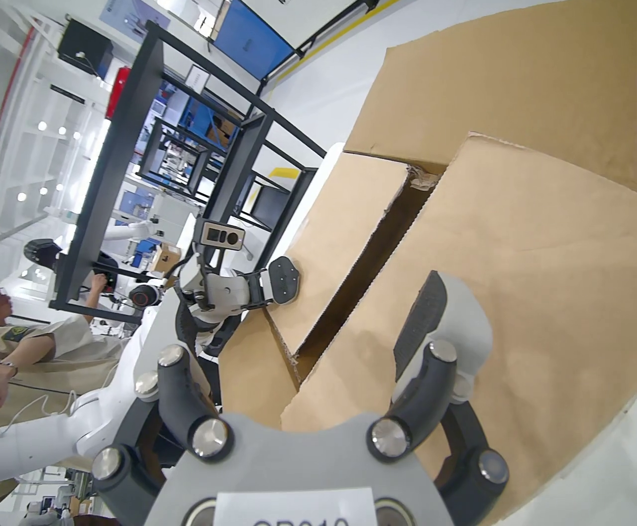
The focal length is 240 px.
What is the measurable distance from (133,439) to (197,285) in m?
0.191

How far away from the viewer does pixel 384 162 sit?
22.8 centimetres

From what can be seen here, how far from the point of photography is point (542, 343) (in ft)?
0.356

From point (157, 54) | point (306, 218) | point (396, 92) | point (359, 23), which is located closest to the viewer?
point (396, 92)

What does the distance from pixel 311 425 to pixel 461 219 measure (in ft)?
0.644

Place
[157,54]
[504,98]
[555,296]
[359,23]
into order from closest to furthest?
[555,296] → [504,98] → [157,54] → [359,23]

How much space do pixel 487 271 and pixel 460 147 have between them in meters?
0.094

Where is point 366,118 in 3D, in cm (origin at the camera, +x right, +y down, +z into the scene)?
(6.8, -17.3, 26.6)

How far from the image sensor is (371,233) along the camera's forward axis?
22.1 centimetres

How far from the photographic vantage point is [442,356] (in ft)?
0.228

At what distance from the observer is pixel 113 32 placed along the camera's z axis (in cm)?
261.4

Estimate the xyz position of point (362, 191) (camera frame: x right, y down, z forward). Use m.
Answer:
(0.056, -0.079, 0.244)

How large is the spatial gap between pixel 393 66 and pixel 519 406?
1.031 feet

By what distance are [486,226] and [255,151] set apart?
0.760 metres

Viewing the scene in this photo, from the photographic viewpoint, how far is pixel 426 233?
16.5 cm

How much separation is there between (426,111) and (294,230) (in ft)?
1.645

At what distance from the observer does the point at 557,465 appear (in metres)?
0.095

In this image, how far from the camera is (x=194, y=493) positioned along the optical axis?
5.2 centimetres

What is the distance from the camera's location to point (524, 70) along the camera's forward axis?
0.136m

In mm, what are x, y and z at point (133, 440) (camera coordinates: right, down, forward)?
(-50, 48, 68)

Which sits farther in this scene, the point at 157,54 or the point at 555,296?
the point at 157,54

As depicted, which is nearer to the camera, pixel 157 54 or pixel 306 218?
pixel 306 218
